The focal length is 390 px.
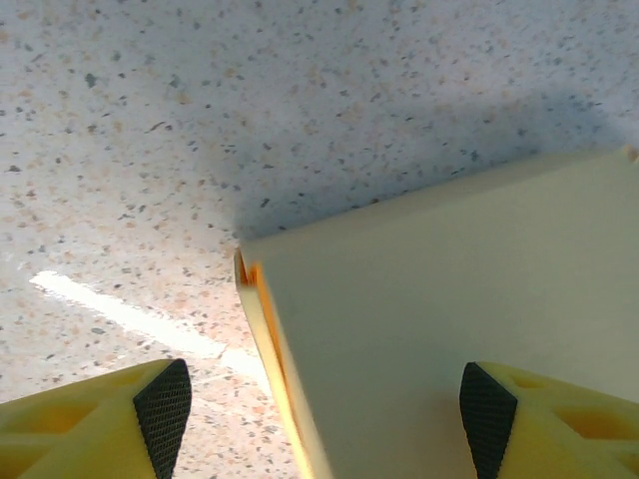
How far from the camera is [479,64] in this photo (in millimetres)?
167

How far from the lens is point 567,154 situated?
18.7 centimetres

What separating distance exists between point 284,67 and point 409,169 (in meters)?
0.067

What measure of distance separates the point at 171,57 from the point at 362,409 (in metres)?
0.130

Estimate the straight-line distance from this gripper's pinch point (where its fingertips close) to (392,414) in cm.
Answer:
1.8

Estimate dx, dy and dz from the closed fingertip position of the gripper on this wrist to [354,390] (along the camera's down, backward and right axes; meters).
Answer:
(0.003, -0.001, 0.007)

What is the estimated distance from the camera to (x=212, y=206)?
151 millimetres

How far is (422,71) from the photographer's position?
16.1 cm

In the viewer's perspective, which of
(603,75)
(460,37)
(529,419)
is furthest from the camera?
(603,75)

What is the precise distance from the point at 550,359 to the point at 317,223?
9.4 centimetres

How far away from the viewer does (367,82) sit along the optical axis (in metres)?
0.156

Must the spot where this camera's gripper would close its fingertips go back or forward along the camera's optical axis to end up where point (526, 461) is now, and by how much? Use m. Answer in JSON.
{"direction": "back", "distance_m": 0.028}

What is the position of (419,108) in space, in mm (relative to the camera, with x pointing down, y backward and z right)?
(-55, -164, 42)

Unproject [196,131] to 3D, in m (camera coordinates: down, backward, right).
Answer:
(-0.040, -0.144, -0.046)

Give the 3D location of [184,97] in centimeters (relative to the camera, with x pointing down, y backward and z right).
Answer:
(-5.1, -14.0, -4.9)

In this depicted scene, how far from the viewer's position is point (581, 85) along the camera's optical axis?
0.597 feet

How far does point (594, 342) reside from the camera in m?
0.107

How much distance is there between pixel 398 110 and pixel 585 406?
0.126 m

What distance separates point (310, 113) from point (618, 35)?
15.4 centimetres

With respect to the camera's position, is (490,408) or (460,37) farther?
(460,37)

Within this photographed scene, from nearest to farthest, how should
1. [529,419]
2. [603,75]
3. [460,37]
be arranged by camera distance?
[529,419], [460,37], [603,75]

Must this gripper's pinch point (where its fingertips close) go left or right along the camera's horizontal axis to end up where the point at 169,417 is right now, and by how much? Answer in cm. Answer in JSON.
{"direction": "left", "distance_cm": 3.3}

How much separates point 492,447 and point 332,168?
0.113 metres

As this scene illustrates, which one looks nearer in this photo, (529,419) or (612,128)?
(529,419)

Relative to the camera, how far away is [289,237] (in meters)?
0.146

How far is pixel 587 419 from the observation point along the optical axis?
0.069 meters

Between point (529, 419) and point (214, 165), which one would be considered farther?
point (214, 165)
